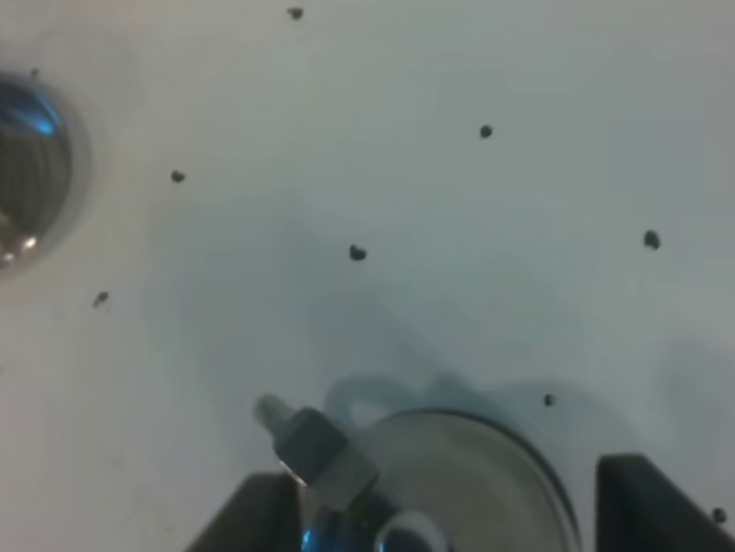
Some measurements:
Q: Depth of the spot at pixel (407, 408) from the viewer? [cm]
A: 34.6
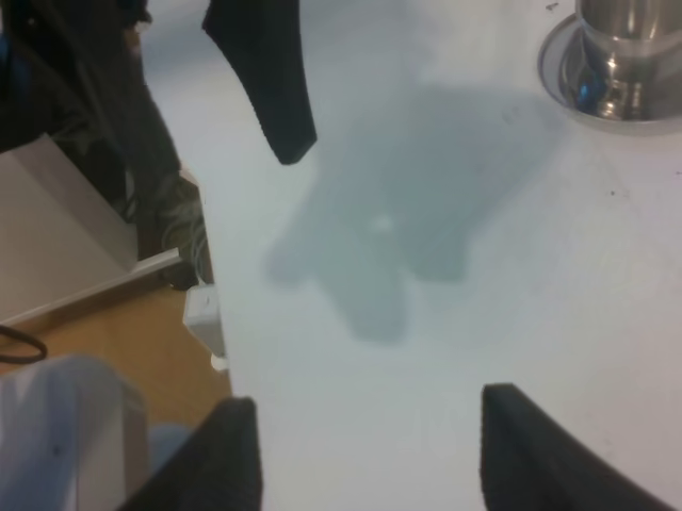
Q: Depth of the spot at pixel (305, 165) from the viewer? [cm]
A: 37.0
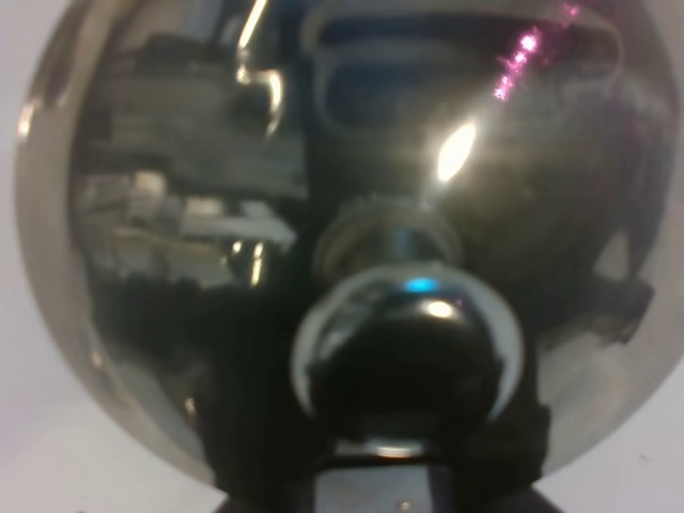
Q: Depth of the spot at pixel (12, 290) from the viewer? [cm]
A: 16.3
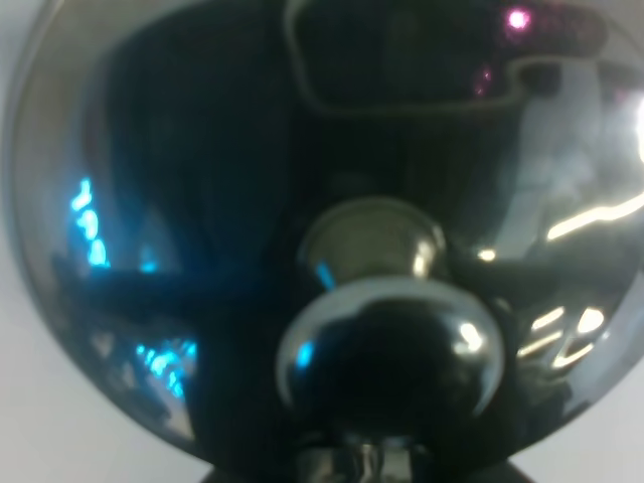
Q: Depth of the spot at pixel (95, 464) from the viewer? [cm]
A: 19.1
